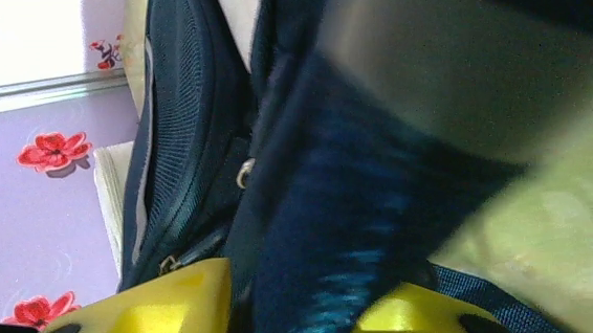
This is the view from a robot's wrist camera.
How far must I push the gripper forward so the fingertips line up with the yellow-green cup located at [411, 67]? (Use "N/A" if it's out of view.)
N/A
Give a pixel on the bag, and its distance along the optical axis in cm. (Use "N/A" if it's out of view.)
[184, 73], 19.4 centimeters
